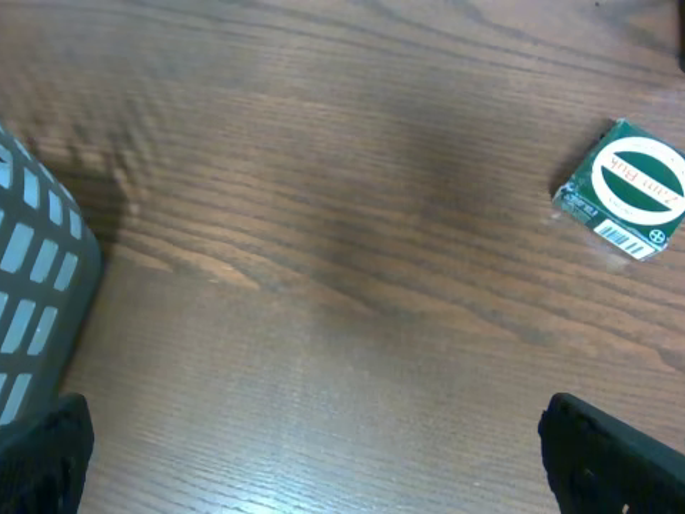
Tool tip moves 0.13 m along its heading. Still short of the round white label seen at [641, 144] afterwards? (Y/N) Y
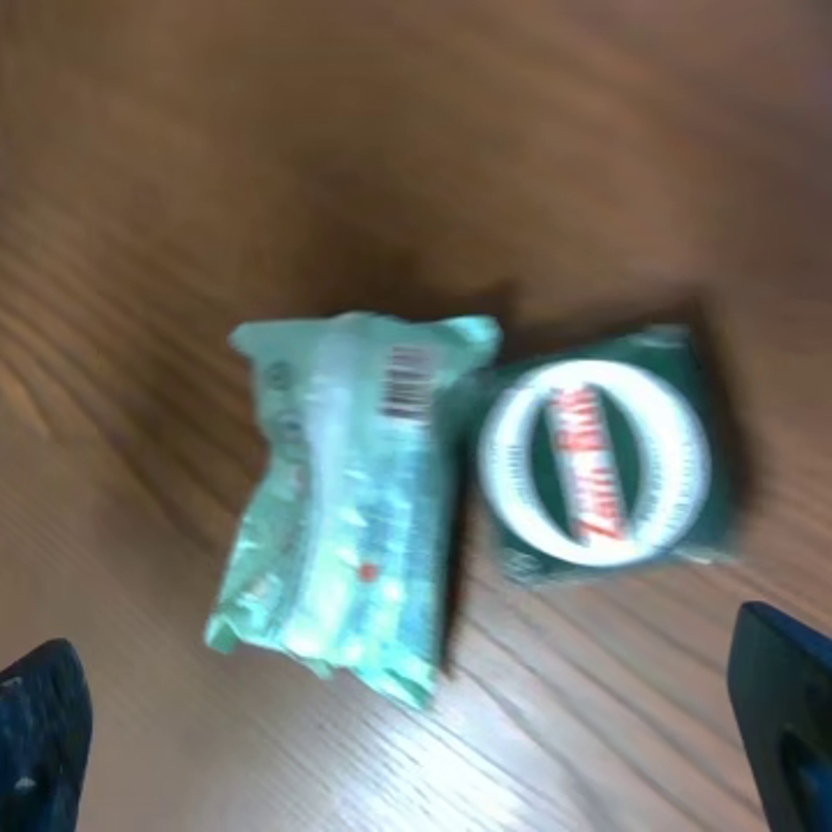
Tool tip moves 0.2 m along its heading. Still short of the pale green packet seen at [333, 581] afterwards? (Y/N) N
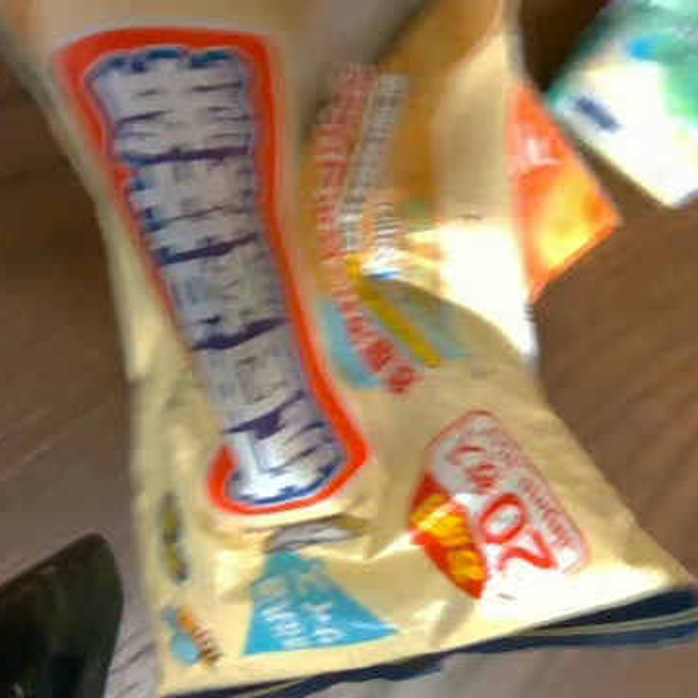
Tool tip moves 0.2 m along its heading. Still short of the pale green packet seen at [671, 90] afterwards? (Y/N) N
